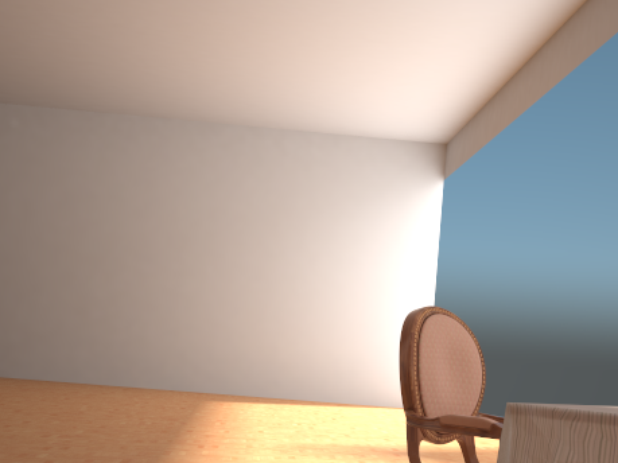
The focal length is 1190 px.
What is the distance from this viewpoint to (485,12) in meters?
11.2

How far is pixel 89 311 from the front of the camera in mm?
17559

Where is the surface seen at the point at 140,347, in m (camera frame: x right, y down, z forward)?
(-2.48, 1.72, 17.54)

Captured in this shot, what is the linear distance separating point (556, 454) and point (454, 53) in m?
10.3

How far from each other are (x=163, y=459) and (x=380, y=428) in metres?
5.16

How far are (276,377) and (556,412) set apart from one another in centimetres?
1490

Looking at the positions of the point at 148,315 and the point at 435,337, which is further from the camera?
the point at 148,315

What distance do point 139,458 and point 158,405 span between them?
5928mm

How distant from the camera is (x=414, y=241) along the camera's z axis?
58.7 ft

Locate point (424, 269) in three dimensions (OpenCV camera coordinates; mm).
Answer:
(1734, 578, 17860)

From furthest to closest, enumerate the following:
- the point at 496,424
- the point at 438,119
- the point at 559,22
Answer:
the point at 438,119
the point at 559,22
the point at 496,424

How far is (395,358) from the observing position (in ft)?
58.1

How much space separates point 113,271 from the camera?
694 inches

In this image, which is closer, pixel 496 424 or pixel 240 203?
pixel 496 424

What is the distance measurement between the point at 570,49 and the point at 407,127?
6083 millimetres

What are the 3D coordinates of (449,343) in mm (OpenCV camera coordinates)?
(421, 338, 3564)

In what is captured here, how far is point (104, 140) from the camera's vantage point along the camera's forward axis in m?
17.8

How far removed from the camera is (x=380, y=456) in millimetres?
8901

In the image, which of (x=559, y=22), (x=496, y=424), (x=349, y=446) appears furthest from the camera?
(x=559, y=22)

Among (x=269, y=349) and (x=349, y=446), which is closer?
(x=349, y=446)

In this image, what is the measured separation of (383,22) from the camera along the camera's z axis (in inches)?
465

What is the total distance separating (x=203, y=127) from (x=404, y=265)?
3621 mm

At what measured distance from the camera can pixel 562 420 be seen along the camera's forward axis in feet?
9.27
